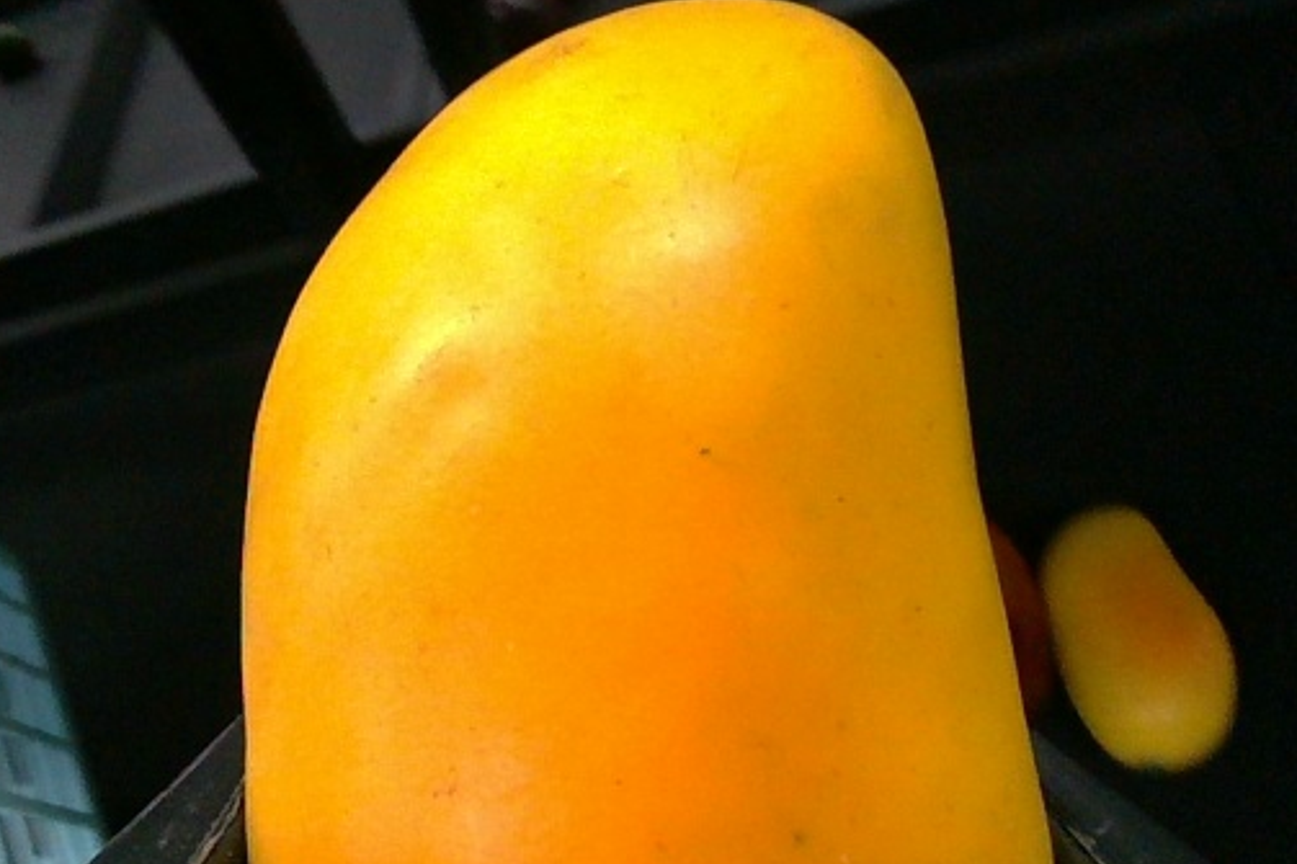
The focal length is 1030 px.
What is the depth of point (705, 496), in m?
0.06
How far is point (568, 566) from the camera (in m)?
0.06
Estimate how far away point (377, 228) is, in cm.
7.7
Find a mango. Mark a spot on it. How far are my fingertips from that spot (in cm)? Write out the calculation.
Where the fingertips would meet: at (625, 725), depth ≈ 10.0 cm
Mango: at (625, 612), depth ≈ 6.3 cm
Ahead = object depth - fingertip depth = 6.3 - 10.0 = -3.7 cm
Right of the fingertips ≈ -0.3 cm
Down from the fingertips ≈ -1.5 cm
Straight-line distance = sqrt(ahead^2 + right^2 + down^2) = sqrt((-3.7)^2 + (-0.3)^2 + (-1.5)^2) = 4.0 cm
